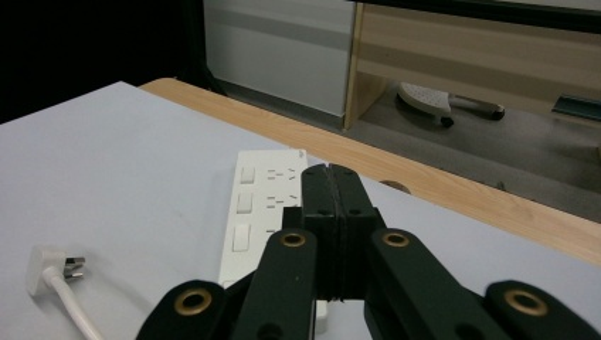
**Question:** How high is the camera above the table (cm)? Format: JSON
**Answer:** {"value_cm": 24.6}

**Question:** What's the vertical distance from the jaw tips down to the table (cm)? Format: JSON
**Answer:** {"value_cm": 17.0}

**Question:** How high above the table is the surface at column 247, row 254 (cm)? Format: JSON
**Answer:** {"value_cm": 2.4}

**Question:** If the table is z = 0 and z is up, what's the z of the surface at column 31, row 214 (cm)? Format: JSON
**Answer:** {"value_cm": 0.0}

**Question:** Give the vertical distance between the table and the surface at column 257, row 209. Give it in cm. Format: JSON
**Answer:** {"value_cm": 2.6}

